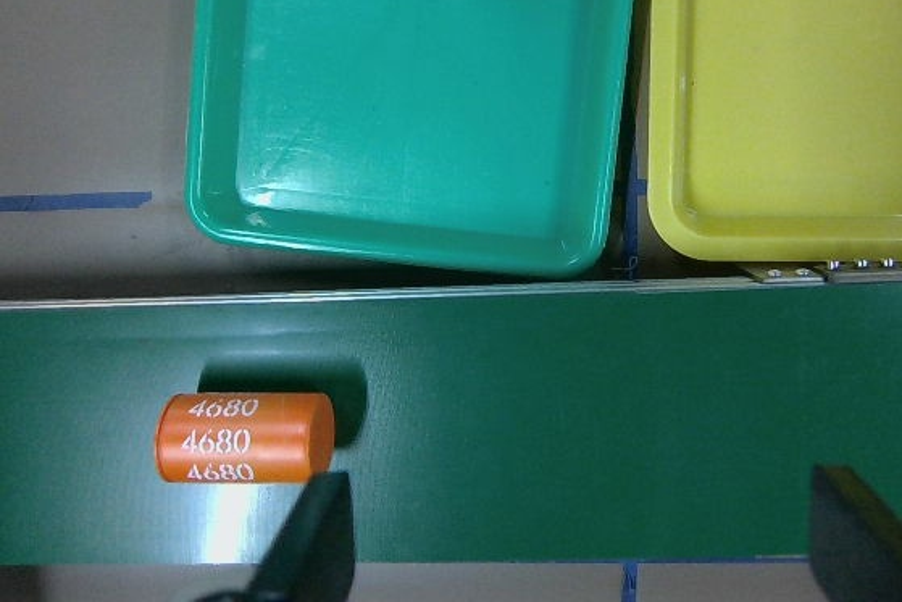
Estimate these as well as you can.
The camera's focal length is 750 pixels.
Q: Starting from the centre of the picture, which direction leads away from the yellow tray at (841, 84), left or right?
A: Left
Q: If the yellow tray at (841, 84) were knocked straight sideways toward the closer of the photo's left and right edges, which edge would it head for, left or right?
A: Right
